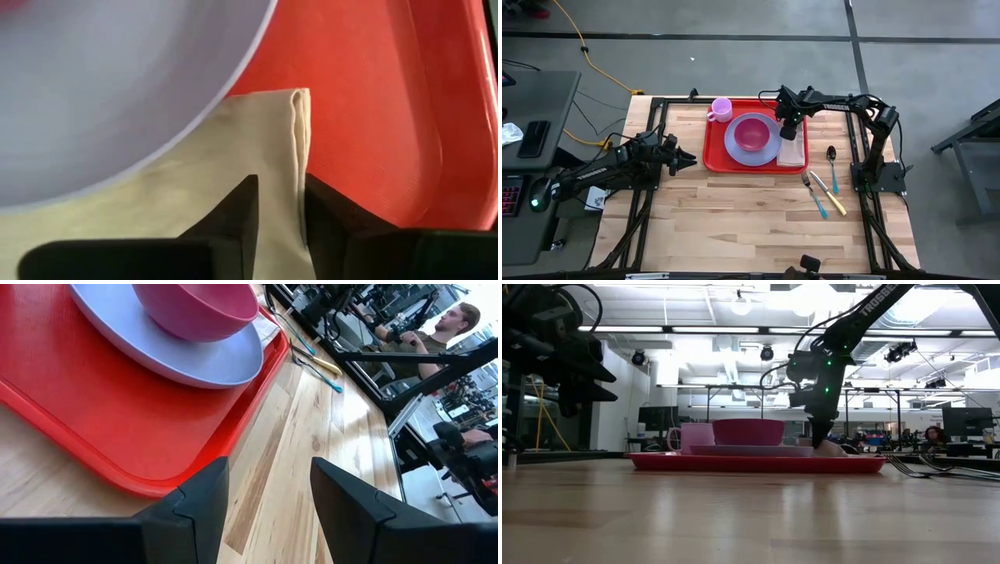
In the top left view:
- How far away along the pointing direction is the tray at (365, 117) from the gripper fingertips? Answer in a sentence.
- The forward distance from the fingertips along the gripper's axis to the tray at (365, 117) is 0.047 meters.
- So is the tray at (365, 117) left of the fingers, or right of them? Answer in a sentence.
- The tray at (365, 117) is positioned to the gripper's right.
